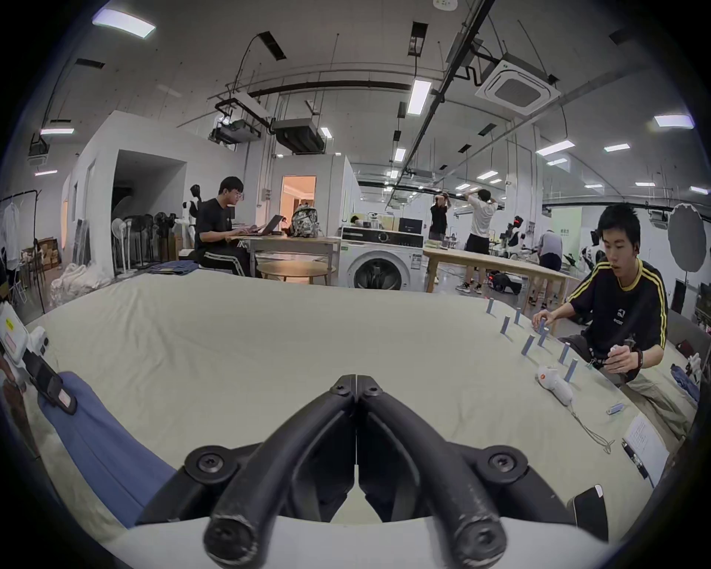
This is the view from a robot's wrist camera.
Q1. I'd like to know how much farther point (315, 153) is than point (470, 202) from where the camera is. (in metres)
A1. 2.77

Q2. Kindly provide the distance between point (340, 331) and point (193, 174). (in metres)
A2. 5.64

Q3. For this image, determine the depth of point (352, 258). (in metres)
A3. 1.49

